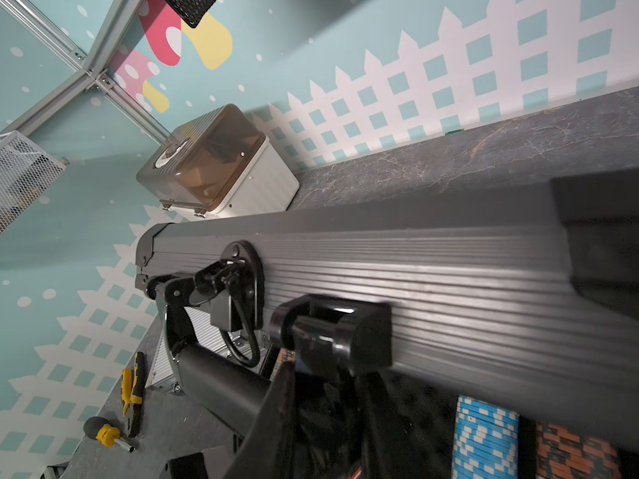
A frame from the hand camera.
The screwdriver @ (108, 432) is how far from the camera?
It's about 50.3 cm away.

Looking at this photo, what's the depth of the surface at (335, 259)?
Depth: 9.7 cm.

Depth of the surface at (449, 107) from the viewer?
The camera is 45.2 cm from the surface at (449, 107).

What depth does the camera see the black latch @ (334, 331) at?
Estimated at 7.7 cm.

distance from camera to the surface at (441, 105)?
Roughly 45.5 cm from the viewpoint.

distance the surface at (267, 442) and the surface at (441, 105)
It's about 52.1 cm.

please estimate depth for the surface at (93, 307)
Somewhere near 66.1 cm.

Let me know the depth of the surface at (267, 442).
Approximately 6.3 cm.

